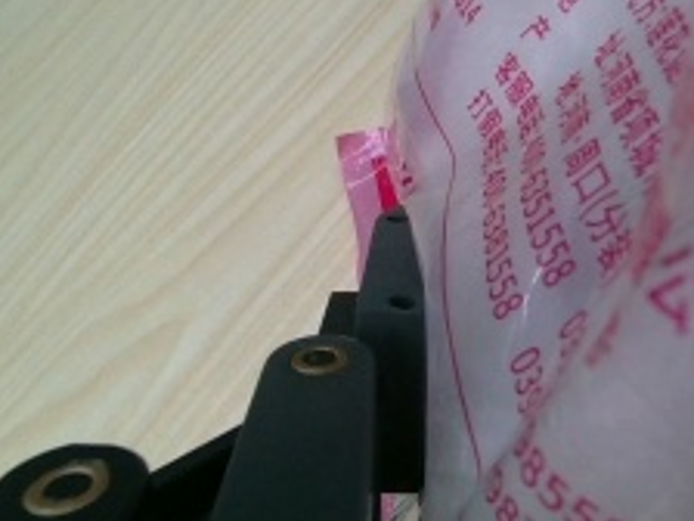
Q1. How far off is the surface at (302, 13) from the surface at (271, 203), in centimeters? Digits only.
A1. 7

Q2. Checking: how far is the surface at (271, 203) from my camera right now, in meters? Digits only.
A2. 0.20

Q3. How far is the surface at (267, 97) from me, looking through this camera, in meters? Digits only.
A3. 0.22

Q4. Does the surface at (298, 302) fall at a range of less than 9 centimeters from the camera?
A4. No

